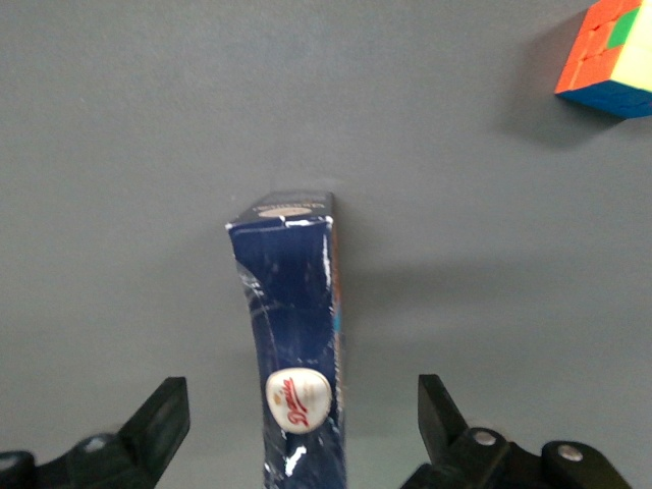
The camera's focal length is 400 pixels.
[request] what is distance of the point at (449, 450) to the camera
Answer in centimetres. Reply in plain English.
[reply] The point at (449, 450) sits 9.9 centimetres from the camera.
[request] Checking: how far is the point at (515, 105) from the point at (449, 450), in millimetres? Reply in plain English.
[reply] The direct distance between the point at (515, 105) and the point at (449, 450) works out to 221 millimetres.
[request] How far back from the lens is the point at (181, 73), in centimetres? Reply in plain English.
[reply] The camera sees the point at (181, 73) at a depth of 24.7 centimetres.
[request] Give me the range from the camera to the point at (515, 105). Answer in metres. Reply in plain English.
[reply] The point at (515, 105) lies at roughly 0.246 metres from the camera.
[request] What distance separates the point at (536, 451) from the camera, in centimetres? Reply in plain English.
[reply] Seen from the camera, the point at (536, 451) lies at a depth of 30.2 centimetres.
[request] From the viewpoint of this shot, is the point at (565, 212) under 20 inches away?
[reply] yes
